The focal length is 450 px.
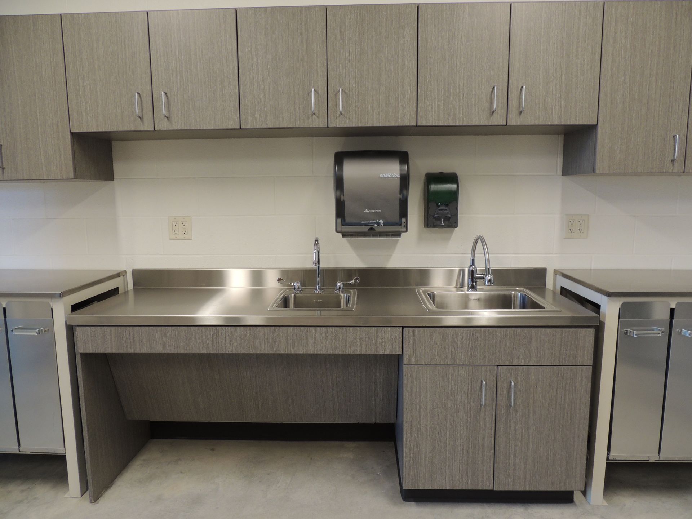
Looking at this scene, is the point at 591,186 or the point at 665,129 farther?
the point at 591,186

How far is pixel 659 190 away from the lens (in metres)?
2.09

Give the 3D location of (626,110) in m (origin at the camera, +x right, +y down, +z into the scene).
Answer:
(1.09, -0.58, 1.73)

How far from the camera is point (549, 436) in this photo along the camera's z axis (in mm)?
1661

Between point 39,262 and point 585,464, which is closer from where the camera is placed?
point 585,464

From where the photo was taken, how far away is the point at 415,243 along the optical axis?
2.14 m

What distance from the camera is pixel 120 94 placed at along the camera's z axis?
5.85ft

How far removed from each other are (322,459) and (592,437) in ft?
3.76

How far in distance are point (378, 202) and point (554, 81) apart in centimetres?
82

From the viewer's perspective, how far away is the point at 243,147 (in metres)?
2.11

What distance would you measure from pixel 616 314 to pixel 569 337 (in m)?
0.22

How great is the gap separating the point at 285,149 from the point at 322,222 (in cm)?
38

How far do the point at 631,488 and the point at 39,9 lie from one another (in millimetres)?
3329

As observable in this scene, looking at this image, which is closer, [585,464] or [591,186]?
[585,464]

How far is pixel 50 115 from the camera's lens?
1.81 meters

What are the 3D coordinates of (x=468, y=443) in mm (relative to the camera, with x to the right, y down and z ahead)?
(462, 694, 1680)

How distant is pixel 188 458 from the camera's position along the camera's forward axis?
209 centimetres

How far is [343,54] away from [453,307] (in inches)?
46.7

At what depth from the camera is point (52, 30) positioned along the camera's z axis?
1767mm

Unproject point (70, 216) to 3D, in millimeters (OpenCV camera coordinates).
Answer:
(-1351, -210, 2191)

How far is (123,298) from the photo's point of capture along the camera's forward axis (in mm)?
1946
